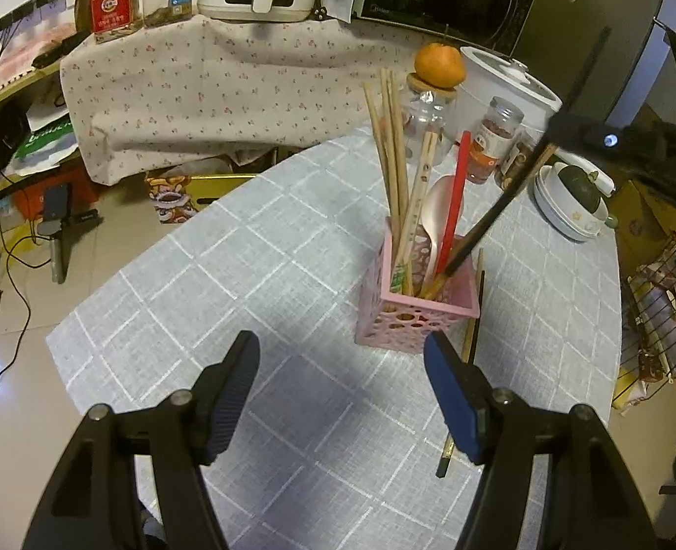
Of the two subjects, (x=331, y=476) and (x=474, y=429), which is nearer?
(x=474, y=429)

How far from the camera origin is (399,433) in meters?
0.239

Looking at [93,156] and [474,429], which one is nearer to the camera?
[474,429]

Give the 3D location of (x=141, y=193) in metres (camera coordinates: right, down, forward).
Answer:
(-0.506, -0.202, 0.641)

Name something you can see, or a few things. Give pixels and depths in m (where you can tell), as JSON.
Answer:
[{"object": "pink perforated basket", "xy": [417, 317], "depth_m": 0.216}, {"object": "grey checked tablecloth", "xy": [255, 264], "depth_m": 0.303}, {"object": "red chopstick", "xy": [455, 200], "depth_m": 0.204}, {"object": "black chopstick", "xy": [492, 210]}]

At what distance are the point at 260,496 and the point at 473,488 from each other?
19.3 centimetres

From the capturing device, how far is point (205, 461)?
0.065 metres

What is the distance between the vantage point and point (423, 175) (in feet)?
0.630

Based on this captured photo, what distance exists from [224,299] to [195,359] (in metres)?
0.065

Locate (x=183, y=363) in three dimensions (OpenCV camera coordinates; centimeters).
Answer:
(-13.7, 8.0, 23.6)

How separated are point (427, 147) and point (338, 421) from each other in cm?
22.5

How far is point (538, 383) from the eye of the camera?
283 mm

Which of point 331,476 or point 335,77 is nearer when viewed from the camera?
point 331,476

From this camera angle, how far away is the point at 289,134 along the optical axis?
0.571 meters

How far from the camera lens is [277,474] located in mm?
204

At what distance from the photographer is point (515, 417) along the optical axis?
6.6 cm

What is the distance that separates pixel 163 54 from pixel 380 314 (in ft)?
1.828

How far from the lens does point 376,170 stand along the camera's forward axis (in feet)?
1.386
